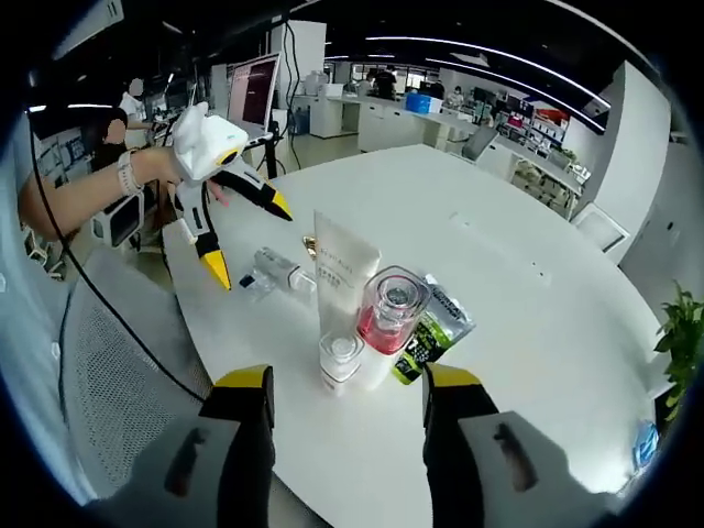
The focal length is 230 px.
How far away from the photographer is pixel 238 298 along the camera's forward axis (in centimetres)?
32.2

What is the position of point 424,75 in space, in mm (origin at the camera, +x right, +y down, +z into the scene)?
(1692, -4286, 3768)

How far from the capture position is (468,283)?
371mm

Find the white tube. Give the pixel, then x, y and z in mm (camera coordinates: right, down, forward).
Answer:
[343, 270], at (-4, 4, 161)

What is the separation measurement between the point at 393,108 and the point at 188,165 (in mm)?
2845

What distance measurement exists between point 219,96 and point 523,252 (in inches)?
205.99

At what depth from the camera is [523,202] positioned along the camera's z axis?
0.674 meters

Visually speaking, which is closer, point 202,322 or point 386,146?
point 202,322

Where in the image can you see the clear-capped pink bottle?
[391, 310]

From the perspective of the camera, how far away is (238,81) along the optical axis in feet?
1.747

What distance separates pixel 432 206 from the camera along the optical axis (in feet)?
1.821

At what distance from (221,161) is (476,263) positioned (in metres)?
0.451

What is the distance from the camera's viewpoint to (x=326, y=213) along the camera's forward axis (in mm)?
494

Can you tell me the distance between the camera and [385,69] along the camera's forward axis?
12.313 ft

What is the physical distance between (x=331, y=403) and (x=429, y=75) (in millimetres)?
5975

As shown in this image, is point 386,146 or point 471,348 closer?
point 471,348

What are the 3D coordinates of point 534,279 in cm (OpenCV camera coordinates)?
(40.0, 3.5, 38.5)

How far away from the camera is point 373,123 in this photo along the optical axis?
2.653 metres

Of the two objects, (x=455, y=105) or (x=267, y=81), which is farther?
(x=455, y=105)

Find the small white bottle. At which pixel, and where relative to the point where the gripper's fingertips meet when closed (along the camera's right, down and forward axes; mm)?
(341, 358), offset (-17, 11, 27)
